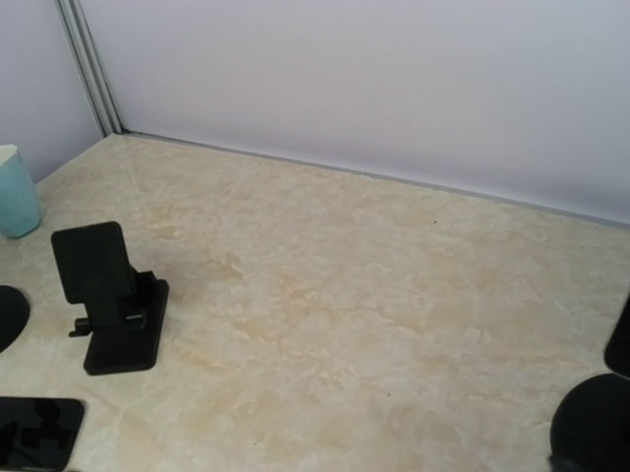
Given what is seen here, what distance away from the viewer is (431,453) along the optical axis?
33.6 centimetres

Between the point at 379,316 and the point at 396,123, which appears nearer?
the point at 379,316

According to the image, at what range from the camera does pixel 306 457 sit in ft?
1.141

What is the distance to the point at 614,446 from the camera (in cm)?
30.1

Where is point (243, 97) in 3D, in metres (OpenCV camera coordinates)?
(-0.097, -0.203, 0.717)

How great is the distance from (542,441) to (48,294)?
51.7 centimetres

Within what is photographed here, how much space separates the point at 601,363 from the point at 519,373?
72 millimetres

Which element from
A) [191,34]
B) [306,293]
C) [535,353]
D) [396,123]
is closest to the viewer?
[535,353]

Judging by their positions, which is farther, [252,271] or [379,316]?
[252,271]

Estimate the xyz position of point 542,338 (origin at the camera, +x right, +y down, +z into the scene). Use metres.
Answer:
(0.198, 0.087, 0.399)

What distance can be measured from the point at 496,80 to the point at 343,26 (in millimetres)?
190

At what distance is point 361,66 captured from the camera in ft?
1.930

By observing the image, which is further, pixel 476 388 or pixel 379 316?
pixel 379 316

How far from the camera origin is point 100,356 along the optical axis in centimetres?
44.1

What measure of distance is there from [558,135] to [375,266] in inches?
9.82

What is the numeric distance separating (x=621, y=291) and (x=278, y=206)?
0.389 m

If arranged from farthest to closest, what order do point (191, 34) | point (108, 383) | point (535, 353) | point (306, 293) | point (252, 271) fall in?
1. point (191, 34)
2. point (252, 271)
3. point (306, 293)
4. point (108, 383)
5. point (535, 353)

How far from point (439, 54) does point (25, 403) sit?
54.8 centimetres

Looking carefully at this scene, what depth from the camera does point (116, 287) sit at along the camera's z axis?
0.421 m

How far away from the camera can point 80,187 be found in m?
0.726

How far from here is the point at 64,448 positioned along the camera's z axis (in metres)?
0.366

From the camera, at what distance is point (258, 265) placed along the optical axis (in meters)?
0.526

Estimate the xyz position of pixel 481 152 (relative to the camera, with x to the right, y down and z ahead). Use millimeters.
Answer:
(203, -99, 572)
